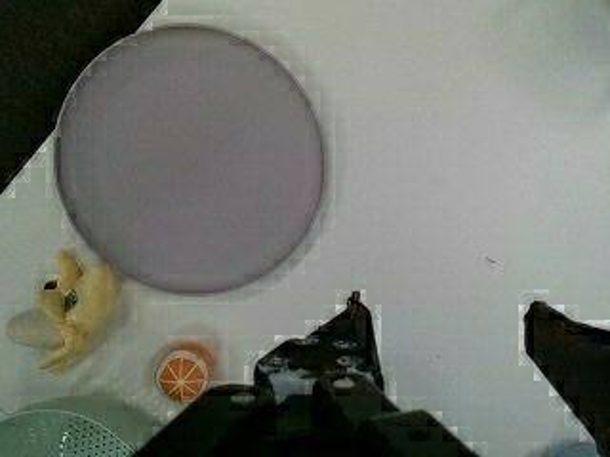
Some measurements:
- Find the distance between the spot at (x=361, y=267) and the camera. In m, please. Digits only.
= 0.521
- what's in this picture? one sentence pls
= A top-down view of a white surface with a large round grey disc, a toy peeled banana, a toy orange piece and part of a pale green perforated container, with black gripper parts at the bottom and right edges.
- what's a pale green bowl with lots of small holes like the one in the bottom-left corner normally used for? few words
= Draining or rinsing food
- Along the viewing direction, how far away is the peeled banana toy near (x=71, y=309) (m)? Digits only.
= 0.519
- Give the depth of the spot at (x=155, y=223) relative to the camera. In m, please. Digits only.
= 0.508
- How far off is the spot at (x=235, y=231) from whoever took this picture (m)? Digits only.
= 0.511
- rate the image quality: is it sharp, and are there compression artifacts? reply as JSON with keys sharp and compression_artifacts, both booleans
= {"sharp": false, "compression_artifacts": true}
